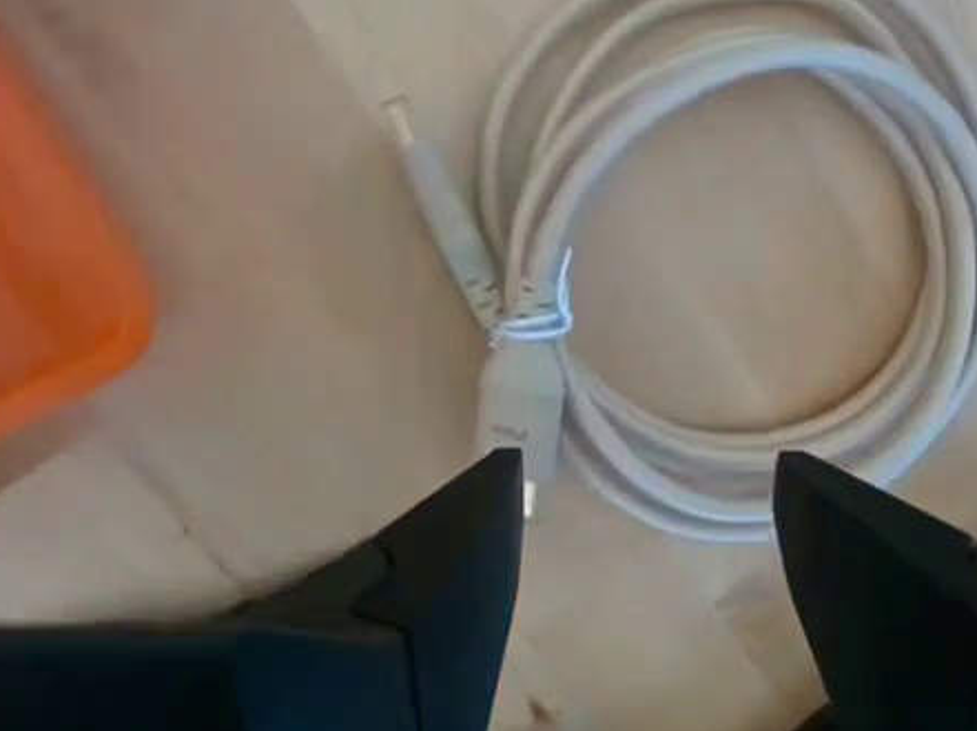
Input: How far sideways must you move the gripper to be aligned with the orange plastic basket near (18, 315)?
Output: left 14 centimetres
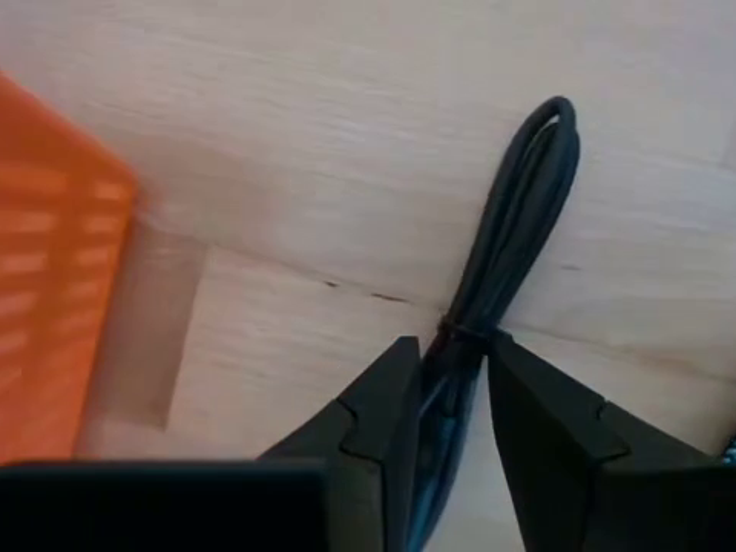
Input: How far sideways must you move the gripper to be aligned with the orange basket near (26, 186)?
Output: left 7 centimetres
